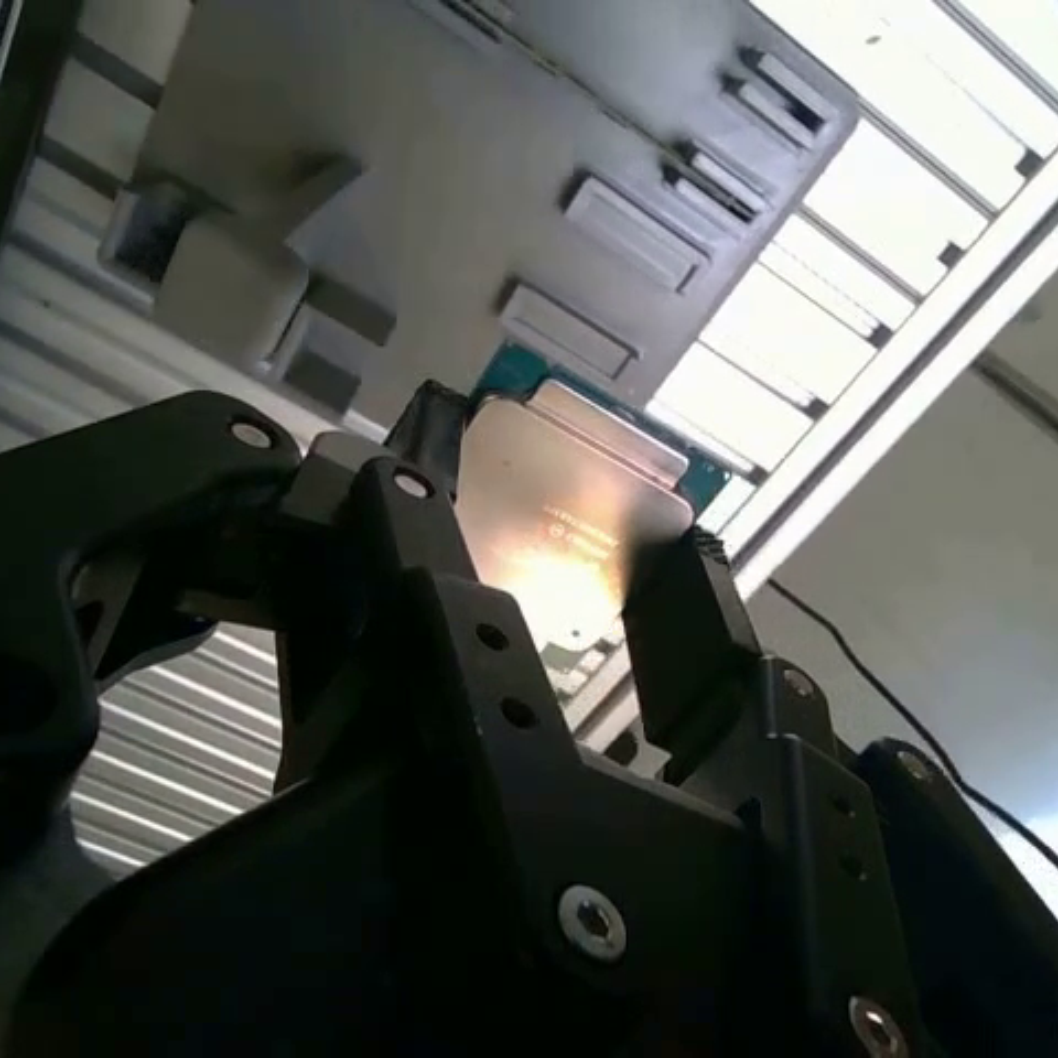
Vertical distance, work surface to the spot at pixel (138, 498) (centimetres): 27.7
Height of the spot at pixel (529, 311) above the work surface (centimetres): 1.7
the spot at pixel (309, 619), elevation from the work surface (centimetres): 26.8
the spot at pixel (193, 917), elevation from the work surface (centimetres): 31.6
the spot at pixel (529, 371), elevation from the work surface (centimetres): 22.3
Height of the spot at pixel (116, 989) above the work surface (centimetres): 32.2
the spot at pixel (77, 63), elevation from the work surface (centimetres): 0.0
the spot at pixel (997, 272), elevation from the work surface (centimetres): 0.0
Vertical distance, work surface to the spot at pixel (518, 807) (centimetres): 30.6
